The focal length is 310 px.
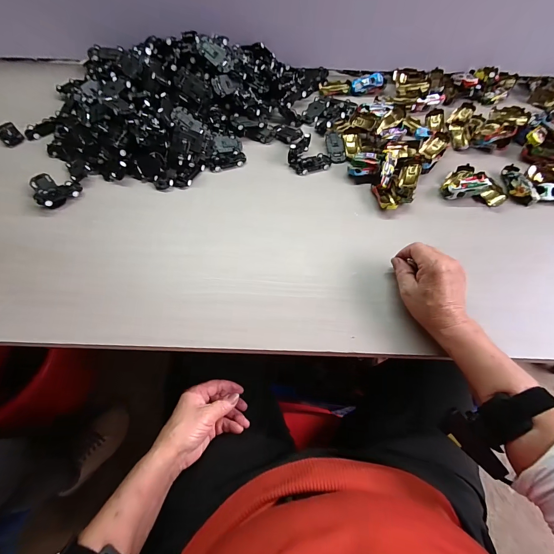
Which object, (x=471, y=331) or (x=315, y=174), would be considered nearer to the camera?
(x=471, y=331)

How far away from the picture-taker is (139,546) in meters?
0.327

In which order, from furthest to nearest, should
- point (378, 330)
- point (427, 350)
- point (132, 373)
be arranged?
point (132, 373), point (378, 330), point (427, 350)

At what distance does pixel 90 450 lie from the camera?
88.2 centimetres

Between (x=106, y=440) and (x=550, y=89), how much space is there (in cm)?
138.0

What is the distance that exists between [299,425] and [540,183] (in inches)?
21.75

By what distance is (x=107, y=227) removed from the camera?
48.5 centimetres

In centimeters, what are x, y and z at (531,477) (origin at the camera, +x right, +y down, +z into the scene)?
(23.2, 18.4, 28.6)

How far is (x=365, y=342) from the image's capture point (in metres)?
0.426

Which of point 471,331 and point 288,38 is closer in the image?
point 471,331

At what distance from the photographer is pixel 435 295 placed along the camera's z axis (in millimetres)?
363

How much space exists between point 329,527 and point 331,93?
68.5 cm

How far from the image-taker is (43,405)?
786 mm

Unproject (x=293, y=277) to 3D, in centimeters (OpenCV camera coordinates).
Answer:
(2.6, 0.1, 47.9)

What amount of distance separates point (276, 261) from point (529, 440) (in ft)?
1.155

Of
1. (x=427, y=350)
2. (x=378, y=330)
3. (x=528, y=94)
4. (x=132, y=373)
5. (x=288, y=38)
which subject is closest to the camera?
(x=427, y=350)

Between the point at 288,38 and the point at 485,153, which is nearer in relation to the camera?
the point at 485,153

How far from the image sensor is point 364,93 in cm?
61.9

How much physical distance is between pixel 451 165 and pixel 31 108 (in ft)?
2.487

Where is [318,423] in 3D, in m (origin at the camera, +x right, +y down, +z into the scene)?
(0.071, 0.253, 0.539)

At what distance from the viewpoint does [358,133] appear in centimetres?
55.5

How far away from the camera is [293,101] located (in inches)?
23.51

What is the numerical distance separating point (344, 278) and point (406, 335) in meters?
0.116
